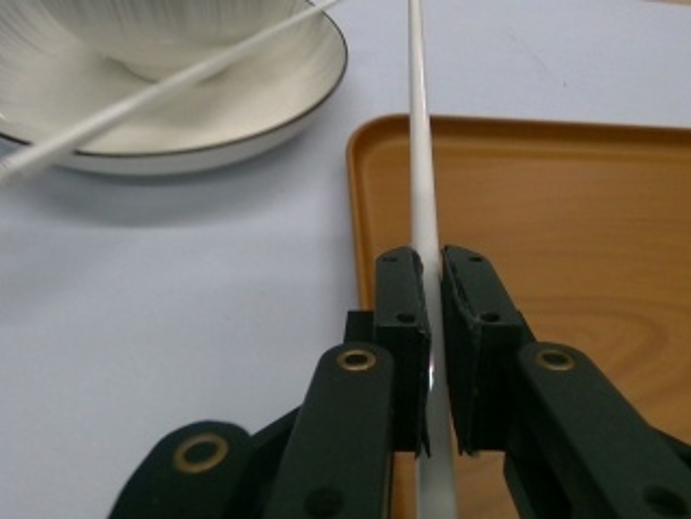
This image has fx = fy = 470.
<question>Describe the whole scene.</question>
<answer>A black gripper holds a long, thin white stick over a pale surface, next to a brown tray with a wood-grain look. At the upper left is a white dish with a dark rim and what looks like a bowl on it, and another white stick crosses in front of them.</answer>
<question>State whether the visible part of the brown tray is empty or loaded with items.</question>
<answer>The visible part of the tray looks empty, with nothing resting on it.</answer>
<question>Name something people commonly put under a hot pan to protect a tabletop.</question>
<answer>People commonly put a trivet under a hot pan.</answer>
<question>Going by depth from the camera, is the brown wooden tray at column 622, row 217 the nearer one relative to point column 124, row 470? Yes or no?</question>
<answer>No.</answer>
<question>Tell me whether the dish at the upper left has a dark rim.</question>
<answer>Yes, a thin dark line runs around its edge.</answer>
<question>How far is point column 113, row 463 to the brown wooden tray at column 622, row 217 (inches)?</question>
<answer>~9.0 in.</answer>
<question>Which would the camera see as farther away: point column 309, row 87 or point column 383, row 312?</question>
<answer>Point column 309, row 87.</answer>
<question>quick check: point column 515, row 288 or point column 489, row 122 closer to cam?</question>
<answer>Point column 515, row 288.</answer>
